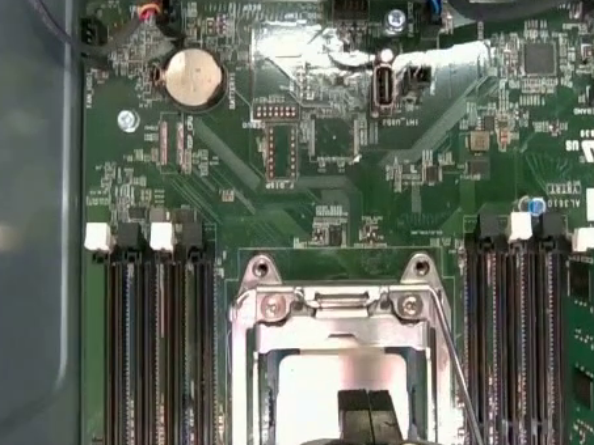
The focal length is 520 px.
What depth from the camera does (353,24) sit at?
0.181 metres

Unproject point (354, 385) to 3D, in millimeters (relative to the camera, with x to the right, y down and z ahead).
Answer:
(19, 54, 174)

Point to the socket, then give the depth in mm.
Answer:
(335,305), 177 mm

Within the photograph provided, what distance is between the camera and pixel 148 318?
0.183 meters

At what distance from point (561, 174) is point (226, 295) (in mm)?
126

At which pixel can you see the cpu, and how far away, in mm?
(306,401), 175 mm

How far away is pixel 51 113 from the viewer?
17.2cm

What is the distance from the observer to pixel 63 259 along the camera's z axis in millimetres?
180

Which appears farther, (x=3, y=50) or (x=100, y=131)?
(x=100, y=131)

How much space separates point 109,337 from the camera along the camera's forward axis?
0.184 m

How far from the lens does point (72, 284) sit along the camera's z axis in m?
0.183

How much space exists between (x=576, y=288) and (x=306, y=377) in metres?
0.094

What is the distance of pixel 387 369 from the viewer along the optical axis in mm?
174

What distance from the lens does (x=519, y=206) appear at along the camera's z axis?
0.584ft

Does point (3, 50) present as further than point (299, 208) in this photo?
No

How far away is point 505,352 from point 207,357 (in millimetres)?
102

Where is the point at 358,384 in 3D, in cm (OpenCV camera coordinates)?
(2.1, 5.4, 17.4)

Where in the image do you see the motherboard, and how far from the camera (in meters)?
(352, 152), 0.181 meters

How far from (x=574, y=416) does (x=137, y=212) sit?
6.41 inches
